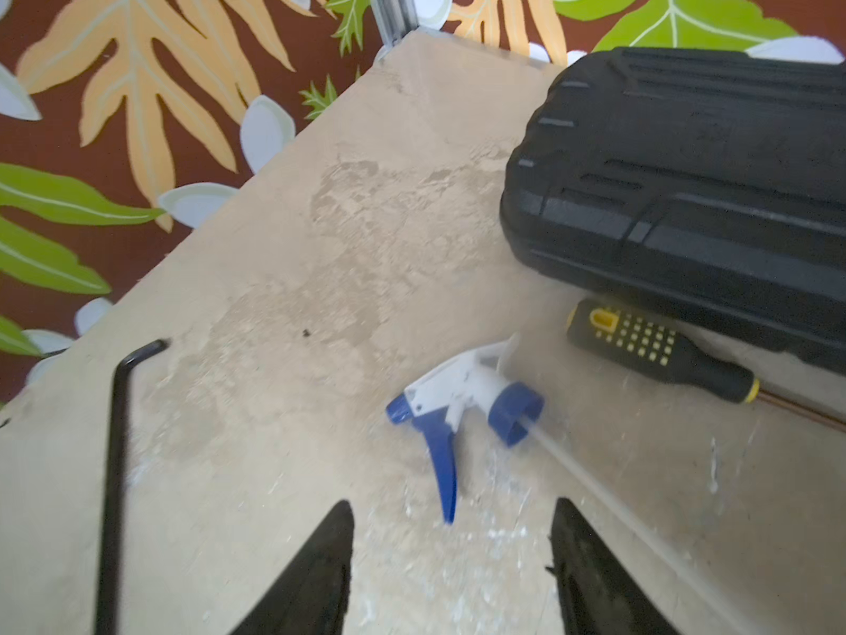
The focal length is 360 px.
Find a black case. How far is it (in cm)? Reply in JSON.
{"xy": [735, 190], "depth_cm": 16.5}
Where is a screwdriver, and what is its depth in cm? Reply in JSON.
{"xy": [608, 332], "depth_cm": 19.4}
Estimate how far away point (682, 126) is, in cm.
18.8
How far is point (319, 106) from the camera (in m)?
0.438
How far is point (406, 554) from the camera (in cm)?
19.2
